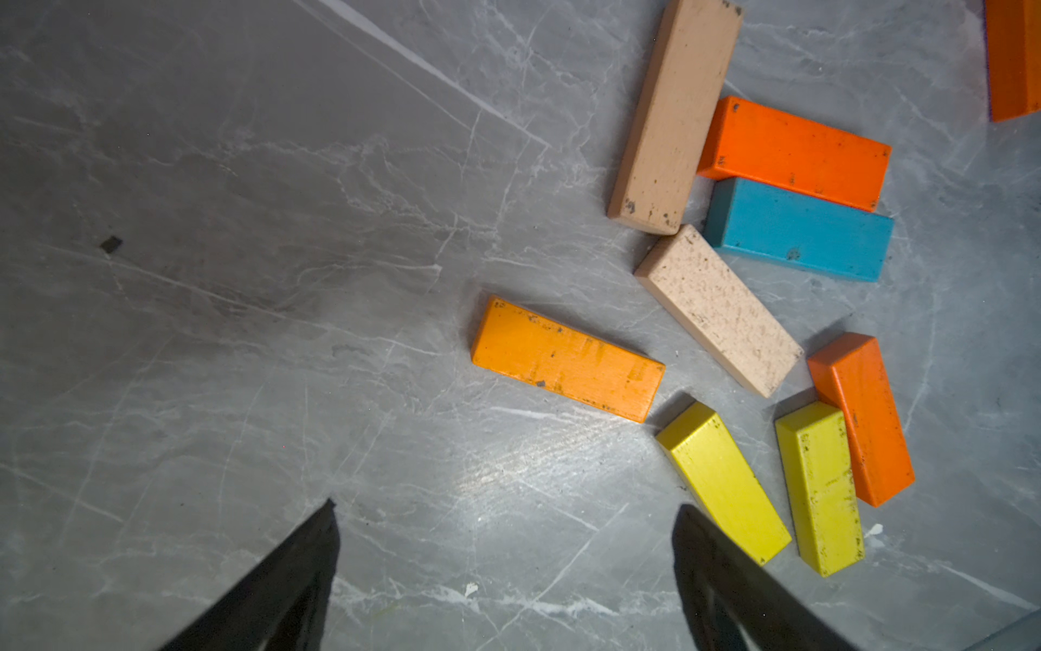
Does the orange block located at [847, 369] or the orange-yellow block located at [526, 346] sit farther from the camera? the orange block
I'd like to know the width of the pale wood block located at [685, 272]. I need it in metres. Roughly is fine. 0.03 metres or so.
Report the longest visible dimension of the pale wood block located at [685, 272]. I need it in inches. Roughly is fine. close to 4 inches
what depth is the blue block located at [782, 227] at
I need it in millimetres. 165 millimetres or so.
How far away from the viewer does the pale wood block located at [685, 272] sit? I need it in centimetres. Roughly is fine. It's roughly 16 centimetres from the lens.
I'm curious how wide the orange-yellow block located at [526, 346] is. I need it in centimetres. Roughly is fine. It measures about 3 centimetres.
